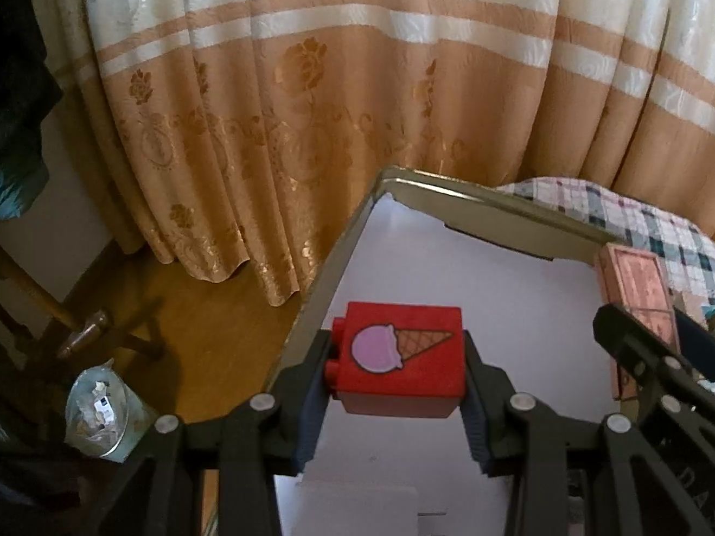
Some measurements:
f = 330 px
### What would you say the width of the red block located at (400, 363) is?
0.038 m

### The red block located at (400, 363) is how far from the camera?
0.094 m

